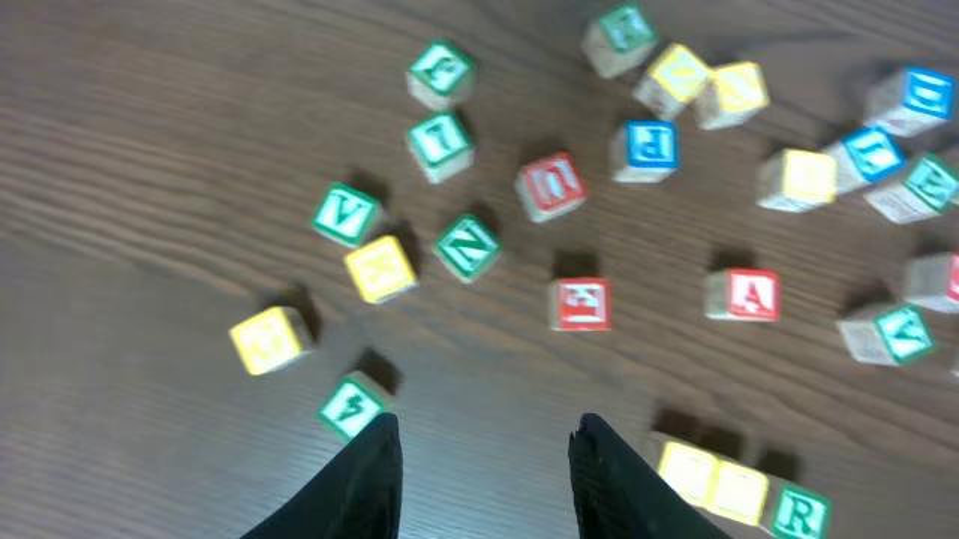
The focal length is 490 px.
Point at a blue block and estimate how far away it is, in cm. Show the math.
Location: (651, 134)
Endpoints: (625, 144), (678, 144)
Size in pixels = 678 - 625 = 53 px
Real size: about 3.3 cm
Distance = focal length * real size / size in pixels = 490 * 3.3 / 53 = 30.5 cm
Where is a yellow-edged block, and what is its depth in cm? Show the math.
Location: (378, 264)
Endpoints: (367, 244), (393, 295)
Size in pixels = sqrt((393 - 367)^2 + (295 - 244)^2) = 57 px
Real size: about 3.3 cm
Distance = focal length * real size / size in pixels = 490 * 3.3 / 57 = 28.4 cm
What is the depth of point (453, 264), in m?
0.285
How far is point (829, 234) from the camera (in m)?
0.329
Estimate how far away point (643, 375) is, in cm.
31.3
